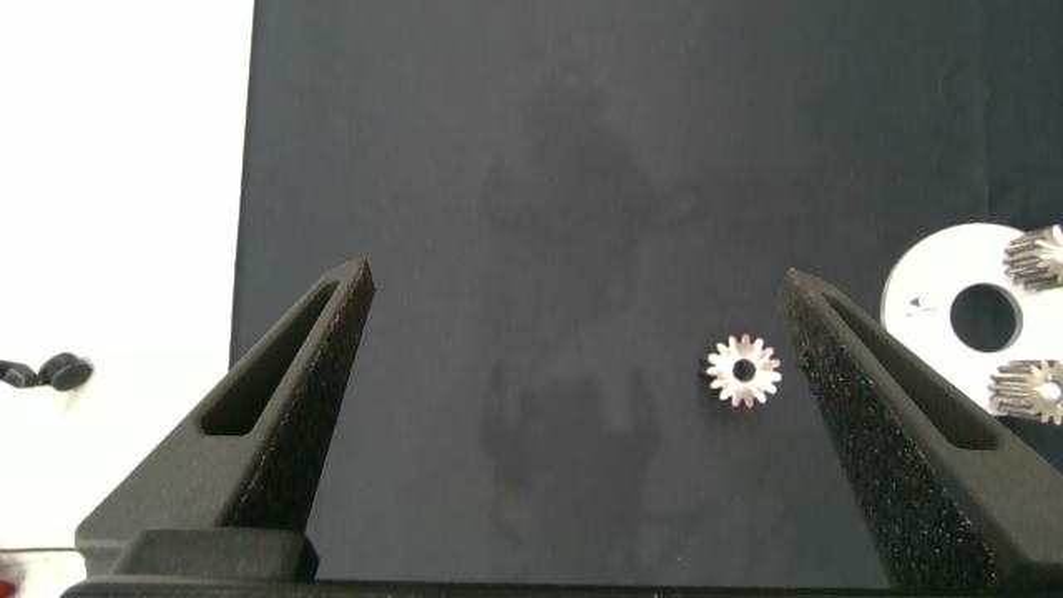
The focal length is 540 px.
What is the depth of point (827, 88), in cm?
42.4
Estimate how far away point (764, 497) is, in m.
0.390
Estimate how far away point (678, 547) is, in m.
0.390
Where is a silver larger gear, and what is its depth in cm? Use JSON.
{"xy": [743, 366], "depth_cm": 39.6}
